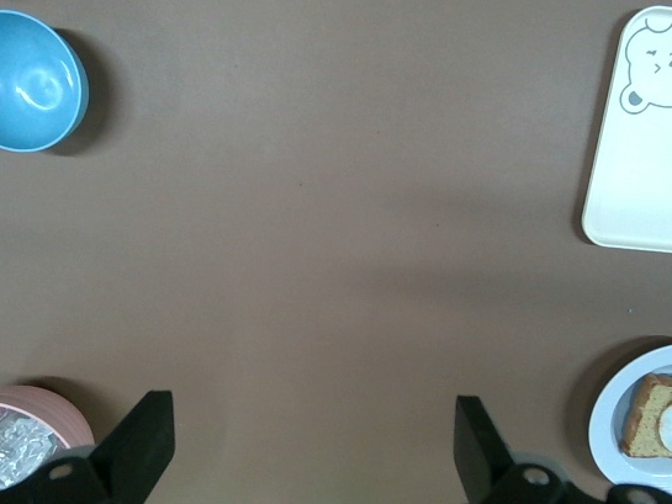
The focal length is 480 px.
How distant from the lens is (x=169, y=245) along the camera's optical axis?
568 millimetres

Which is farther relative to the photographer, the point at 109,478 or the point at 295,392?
the point at 295,392

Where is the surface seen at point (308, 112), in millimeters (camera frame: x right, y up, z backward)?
(-30, 156, -530)

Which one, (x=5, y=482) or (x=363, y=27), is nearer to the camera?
(x=363, y=27)

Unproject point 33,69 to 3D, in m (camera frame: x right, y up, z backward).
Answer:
(-0.322, 0.195, -0.507)

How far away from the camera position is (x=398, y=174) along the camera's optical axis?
21.57 inches

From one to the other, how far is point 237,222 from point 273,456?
31.7 cm

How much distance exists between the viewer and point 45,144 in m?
0.504

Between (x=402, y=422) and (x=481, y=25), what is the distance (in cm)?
48.9

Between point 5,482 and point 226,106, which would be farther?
point 5,482

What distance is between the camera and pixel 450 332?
596mm

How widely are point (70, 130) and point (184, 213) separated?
5.64 inches

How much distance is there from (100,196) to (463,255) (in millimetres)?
430

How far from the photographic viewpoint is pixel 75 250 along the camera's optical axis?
569mm

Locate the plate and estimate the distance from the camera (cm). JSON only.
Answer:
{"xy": [612, 434], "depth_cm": 60.4}

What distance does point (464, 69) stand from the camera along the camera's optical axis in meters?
0.520

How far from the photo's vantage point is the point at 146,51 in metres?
0.514

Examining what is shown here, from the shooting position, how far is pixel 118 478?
11.8 centimetres
